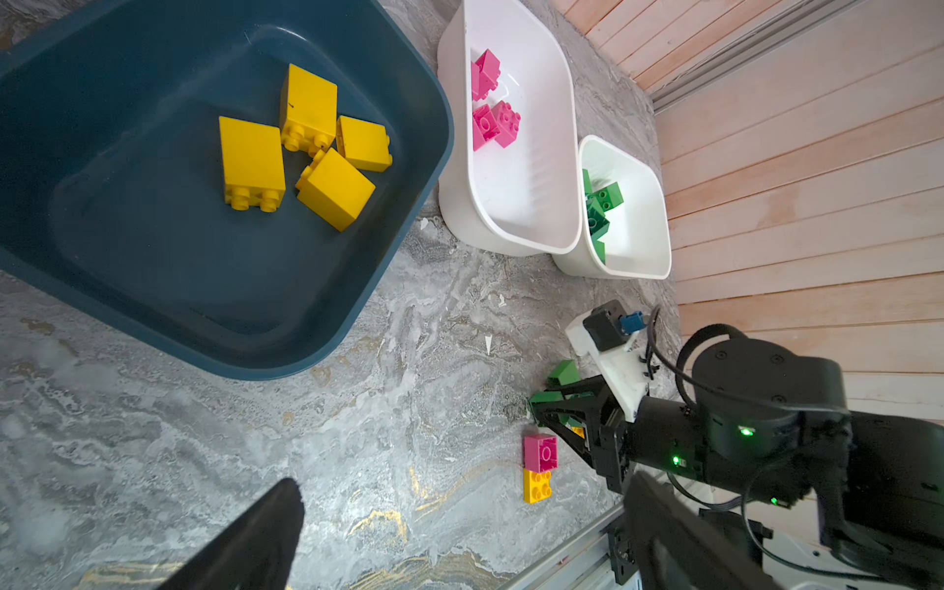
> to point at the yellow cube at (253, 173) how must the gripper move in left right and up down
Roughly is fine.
12 centimeters left; 6 centimeters up
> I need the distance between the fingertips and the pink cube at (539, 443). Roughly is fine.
Around 28 centimeters
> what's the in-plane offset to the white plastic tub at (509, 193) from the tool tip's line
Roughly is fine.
6 centimeters right; 2 centimeters up
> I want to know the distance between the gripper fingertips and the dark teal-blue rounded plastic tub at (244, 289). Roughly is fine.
Around 20 centimeters
